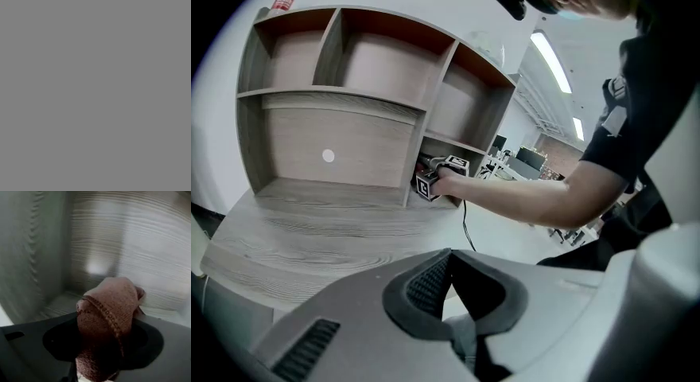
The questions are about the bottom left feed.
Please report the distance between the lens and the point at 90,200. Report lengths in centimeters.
The point at 90,200 sits about 8.7 cm away.

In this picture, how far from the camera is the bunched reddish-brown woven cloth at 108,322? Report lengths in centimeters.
Its depth is about 7.2 cm.

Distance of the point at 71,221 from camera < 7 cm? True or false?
False

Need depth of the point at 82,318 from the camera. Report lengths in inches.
About 3.1 in from the camera.

